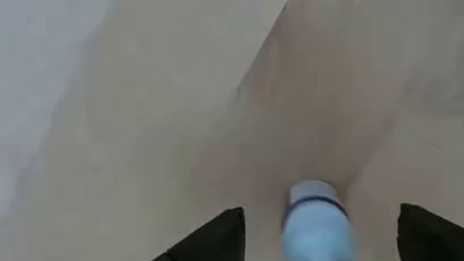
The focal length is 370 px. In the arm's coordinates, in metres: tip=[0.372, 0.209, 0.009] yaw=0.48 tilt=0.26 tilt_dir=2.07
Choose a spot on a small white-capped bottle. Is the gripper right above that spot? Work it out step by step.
Small white-capped bottle: pixel (314, 232)
Spot straight below the gripper: (318, 215)
Error right in the picture ≈ -0.004 m
Error up in the picture ≈ 0.002 m
Picture right, in the arm's axes = (cos(yaw), sin(yaw)) = (cos(0.48), sin(0.48)) = (0.887, 0.462)
Picture up, in the arm's axes = (-sin(yaw), cos(yaw)) = (-0.462, 0.887)
Move = error right × picture right + error up × picture up = -0.004 × (0.887, 0.462) + 0.002 × (-0.462, 0.887) = (-0.004, 0.000) m
New position = tip + move = (0.372, 0.209) + (-0.004, 0.000) = (0.368, 0.209) m
Length of the move = √((-0.004)² + 0.000²) = 0.004 m
Lined up (within 0.02 m)? 0.004 < 0.02, so yes
